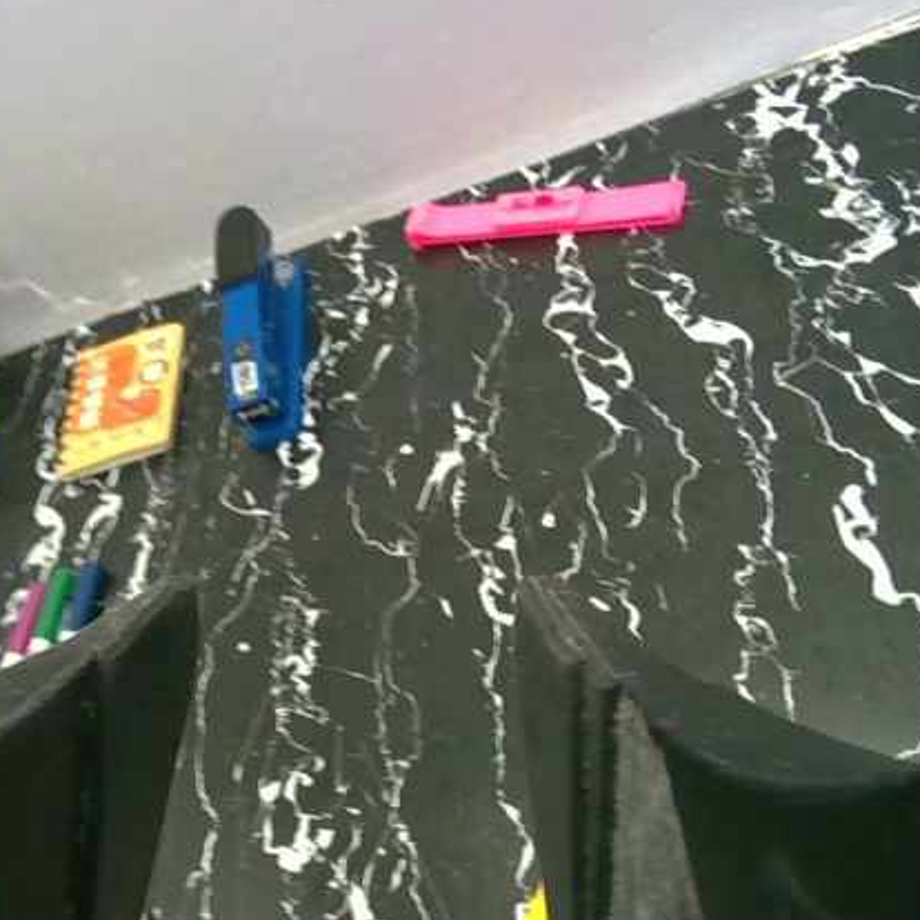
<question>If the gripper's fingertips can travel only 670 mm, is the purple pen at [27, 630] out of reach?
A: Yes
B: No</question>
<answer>B: No</answer>
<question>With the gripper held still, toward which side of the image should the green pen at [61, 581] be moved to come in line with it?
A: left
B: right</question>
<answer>B: right</answer>
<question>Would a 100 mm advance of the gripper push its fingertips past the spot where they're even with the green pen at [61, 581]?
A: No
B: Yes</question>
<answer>A: No</answer>
